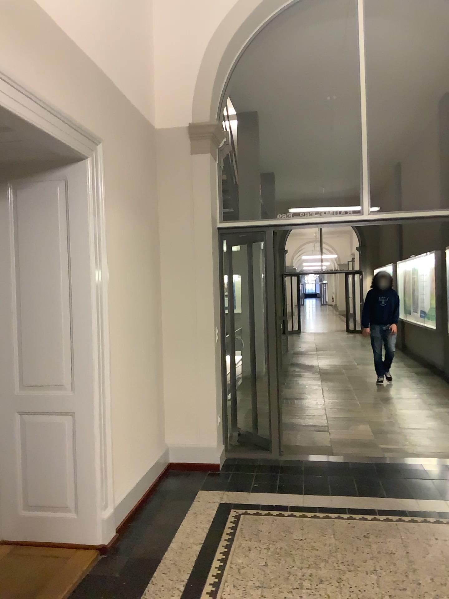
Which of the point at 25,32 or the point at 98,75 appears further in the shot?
the point at 98,75

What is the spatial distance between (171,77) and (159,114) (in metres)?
0.34

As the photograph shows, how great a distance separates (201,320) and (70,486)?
1778 millimetres

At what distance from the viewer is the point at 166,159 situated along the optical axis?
443 centimetres

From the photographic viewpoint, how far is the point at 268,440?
15.4 feet

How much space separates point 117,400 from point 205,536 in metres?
1.03

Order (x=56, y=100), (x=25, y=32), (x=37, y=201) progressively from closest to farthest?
(x=25, y=32)
(x=56, y=100)
(x=37, y=201)

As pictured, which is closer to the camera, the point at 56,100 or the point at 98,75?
the point at 56,100

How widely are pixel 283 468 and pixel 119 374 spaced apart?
1.80 metres

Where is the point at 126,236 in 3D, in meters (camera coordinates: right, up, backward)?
(-0.70, 0.41, -3.57)

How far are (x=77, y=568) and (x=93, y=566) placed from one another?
89 millimetres

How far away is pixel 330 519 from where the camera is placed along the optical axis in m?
3.32

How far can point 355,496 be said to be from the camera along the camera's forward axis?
3.66 metres

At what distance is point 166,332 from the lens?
14.5 ft

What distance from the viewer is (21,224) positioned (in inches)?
120

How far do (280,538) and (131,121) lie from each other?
3.10m

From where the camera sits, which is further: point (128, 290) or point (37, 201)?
point (128, 290)

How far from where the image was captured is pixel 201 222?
432cm

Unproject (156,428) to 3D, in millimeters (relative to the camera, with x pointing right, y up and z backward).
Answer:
(-581, -1175, -4328)

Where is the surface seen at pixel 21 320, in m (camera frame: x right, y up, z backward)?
(-1.24, -0.17, -3.05)

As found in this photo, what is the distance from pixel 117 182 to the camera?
3.41m

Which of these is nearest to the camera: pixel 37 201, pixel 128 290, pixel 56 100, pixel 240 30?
pixel 56 100

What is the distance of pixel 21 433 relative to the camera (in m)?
3.05
